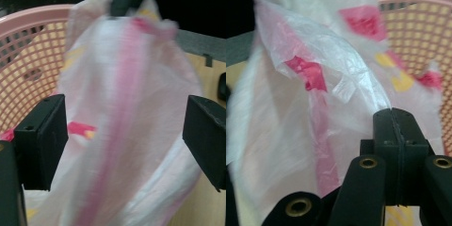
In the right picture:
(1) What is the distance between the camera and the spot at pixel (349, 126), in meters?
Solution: around 0.148 m
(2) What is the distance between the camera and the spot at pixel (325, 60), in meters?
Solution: around 0.152 m
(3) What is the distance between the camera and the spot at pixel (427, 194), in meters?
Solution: around 0.072 m
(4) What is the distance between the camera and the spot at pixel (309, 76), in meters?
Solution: around 0.155 m
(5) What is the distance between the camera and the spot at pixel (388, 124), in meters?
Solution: around 0.099 m
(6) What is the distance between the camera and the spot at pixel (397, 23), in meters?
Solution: around 0.261 m
